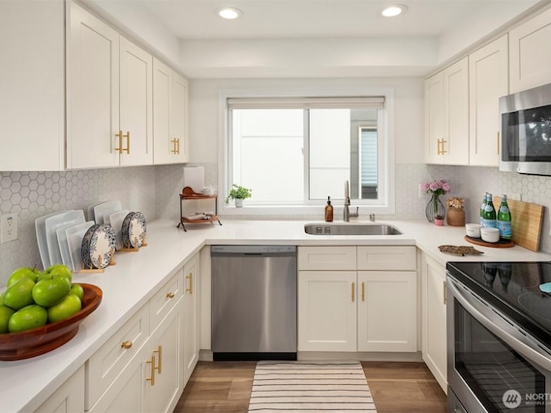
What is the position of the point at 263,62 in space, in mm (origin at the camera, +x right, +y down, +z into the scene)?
(-89, -1131, 2881)

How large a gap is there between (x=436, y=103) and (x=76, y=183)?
2.66 meters

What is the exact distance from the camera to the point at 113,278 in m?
1.72

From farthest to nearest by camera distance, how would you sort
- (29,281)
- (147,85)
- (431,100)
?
(431,100) > (147,85) > (29,281)

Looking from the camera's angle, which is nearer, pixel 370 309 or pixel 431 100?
pixel 370 309

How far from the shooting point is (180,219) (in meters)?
3.12

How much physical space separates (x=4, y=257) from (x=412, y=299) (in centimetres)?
234

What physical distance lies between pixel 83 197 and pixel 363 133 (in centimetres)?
242

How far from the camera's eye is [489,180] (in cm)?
272

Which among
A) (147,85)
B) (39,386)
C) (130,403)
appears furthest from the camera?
(147,85)

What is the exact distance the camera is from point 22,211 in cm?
167

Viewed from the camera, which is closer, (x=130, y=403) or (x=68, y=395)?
(x=68, y=395)

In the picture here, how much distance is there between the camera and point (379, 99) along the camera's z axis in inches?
128

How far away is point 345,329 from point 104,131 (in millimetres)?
1972

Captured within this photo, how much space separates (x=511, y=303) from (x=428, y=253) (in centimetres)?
94

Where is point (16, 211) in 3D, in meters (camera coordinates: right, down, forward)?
(-1.14, 0.02, 1.63)

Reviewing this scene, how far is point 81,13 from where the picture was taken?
5.27ft

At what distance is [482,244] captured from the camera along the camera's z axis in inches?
89.6

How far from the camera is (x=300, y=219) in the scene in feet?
10.9

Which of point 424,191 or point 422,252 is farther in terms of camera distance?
point 424,191

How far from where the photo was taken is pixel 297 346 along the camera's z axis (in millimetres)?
2605

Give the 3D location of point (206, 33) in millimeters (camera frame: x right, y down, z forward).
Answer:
(-512, -1296, 2754)

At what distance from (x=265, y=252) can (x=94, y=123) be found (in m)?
1.34
